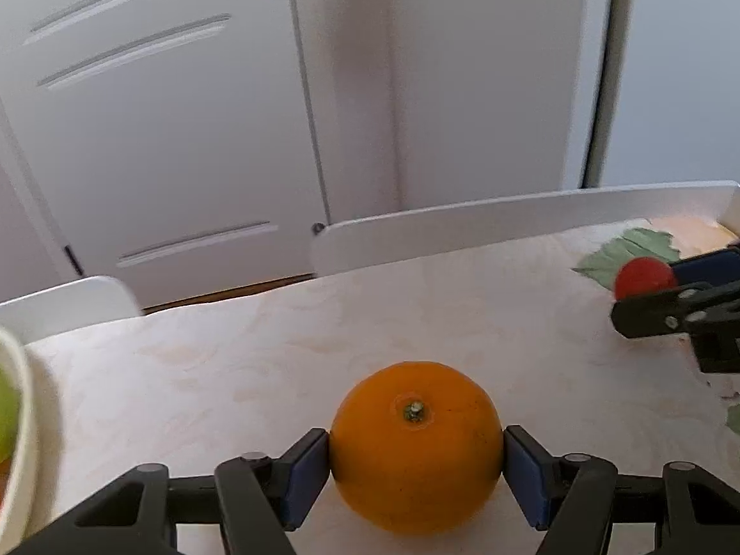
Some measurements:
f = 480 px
Judging by the image, how wide do you think the orange at pixel x=417, y=449 is? Tell me briefly.
Answer:
Around 2.1 inches across.
What depth does the camera see the white bowl at pixel x=24, y=437 at? Tell me briefly.
Answer:
It's about 6.1 inches away.
Depth-wise, which is further back, the table at pixel x=269, y=360 or the orange at pixel x=417, y=449? Tell me briefly.
Answer:
Farther: the table
Estimate how far the orange at pixel x=417, y=449 lies from the table at pixel x=269, y=360 in the physical scene. Tell me briefly.
Answer:
Looks like 4.6 inches.
